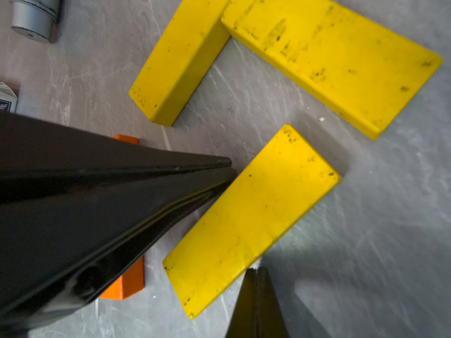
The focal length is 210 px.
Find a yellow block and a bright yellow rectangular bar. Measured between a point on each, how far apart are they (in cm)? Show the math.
Yellow block: pixel (289, 177), depth ≈ 8.3 cm
Bright yellow rectangular bar: pixel (195, 36), depth ≈ 11.0 cm
Gap across the image ≈ 8.1 cm
Depth gap = 11.0 - 8.3 = 2.7 cm
Total distance = sqrt(gap across the image^2 + depth gap^2) = sqrt(8.1^2 + 2.7^2) = 8.5 cm
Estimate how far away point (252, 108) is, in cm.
10.9
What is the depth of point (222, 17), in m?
0.10
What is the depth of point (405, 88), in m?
0.07
